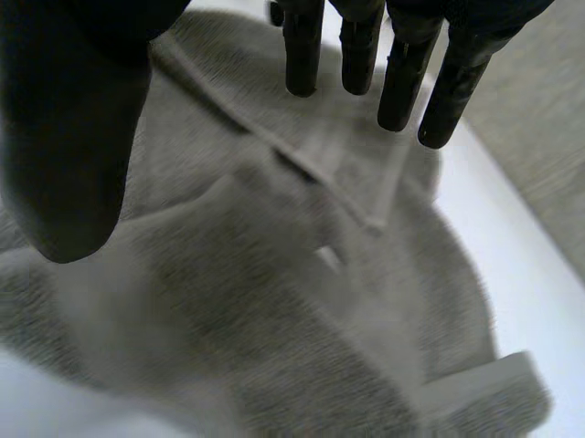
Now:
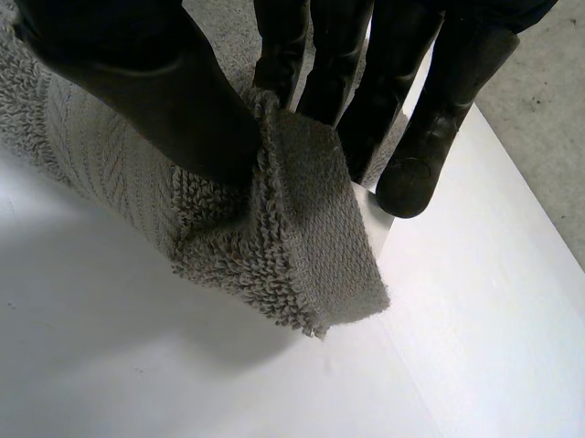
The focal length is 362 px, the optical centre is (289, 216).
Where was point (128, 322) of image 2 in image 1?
out of view
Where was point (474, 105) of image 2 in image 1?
[570, 270]
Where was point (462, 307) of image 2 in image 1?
out of view
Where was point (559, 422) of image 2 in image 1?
out of view
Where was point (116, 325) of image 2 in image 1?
out of view
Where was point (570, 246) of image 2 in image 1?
out of view
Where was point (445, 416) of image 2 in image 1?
out of view
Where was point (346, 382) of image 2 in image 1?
out of view
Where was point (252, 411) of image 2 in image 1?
out of view
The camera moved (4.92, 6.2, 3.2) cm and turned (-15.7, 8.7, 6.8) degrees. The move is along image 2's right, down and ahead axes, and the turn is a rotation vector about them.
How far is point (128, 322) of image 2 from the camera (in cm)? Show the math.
In image 1: out of view, so can't triangulate
Depth by eye ≈ 13.9 cm
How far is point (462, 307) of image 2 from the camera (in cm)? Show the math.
In image 1: out of view, so can't triangulate
Depth by eye ≈ 29.2 cm
